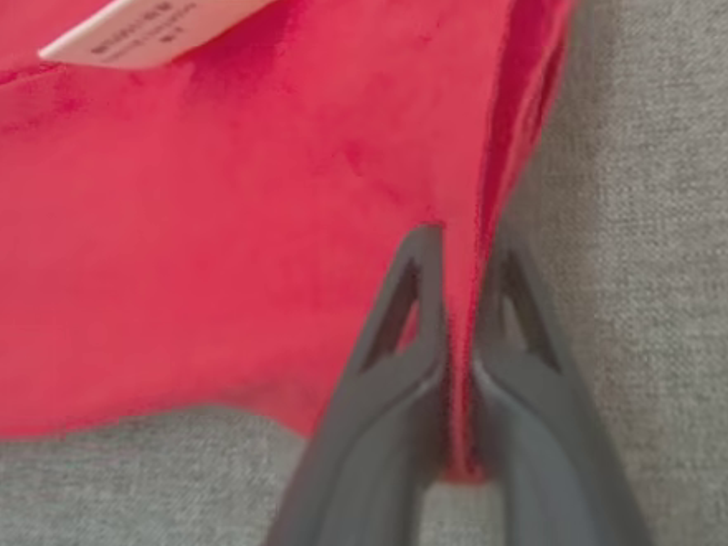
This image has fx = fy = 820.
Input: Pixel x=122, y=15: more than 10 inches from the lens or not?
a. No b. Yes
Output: a. No
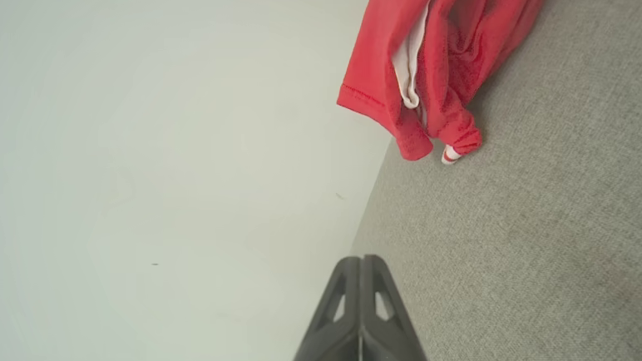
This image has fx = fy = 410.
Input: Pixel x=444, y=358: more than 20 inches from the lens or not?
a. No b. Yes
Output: a. No
